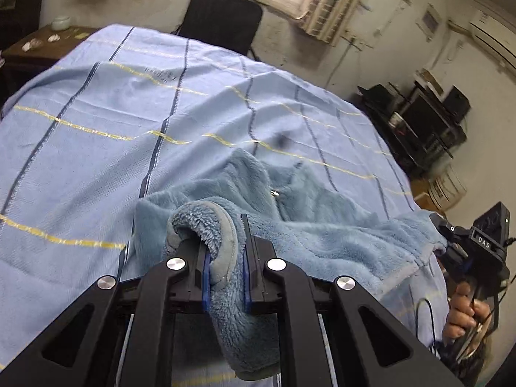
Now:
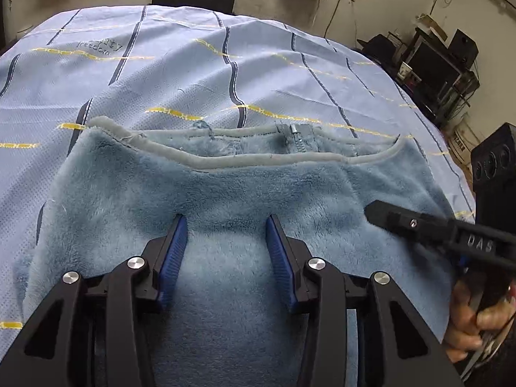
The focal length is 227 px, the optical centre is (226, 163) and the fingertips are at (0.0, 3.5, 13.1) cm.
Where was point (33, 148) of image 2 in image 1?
[125, 140]
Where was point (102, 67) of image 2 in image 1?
[164, 92]
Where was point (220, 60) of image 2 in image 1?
[244, 105]
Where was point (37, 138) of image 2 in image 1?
[125, 134]
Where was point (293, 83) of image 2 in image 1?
[290, 128]
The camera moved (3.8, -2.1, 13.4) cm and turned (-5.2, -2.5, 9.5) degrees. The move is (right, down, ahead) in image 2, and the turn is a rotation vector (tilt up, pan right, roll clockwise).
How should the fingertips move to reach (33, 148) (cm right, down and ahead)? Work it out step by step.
Match in image 1: (125, 140)
Lens distortion: too large to triangulate
Depth ≈ 13.8 cm
Right of the camera ≈ -16.1 cm
Down from the camera ≈ -1.3 cm
From the fingertips = (right, down, depth) - fingertips = (-16.1, -1.3, 13.8) - (0.0, 3.5, 13.1) = (-16.1, -4.8, 0.7) cm
Is that point where the fingertips would close? no
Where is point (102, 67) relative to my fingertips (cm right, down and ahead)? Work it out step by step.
Match in image 1: (164, 92)
Lens distortion: too large to triangulate
Depth ≈ 22.6 cm
Right of the camera ≈ -14.9 cm
Down from the camera ≈ -11.6 cm
From the fingertips = (right, down, depth) - fingertips = (-14.9, -11.6, 22.6) - (0.0, 3.5, 13.1) = (-14.9, -15.1, 9.5) cm
Is that point where the fingertips would close? no
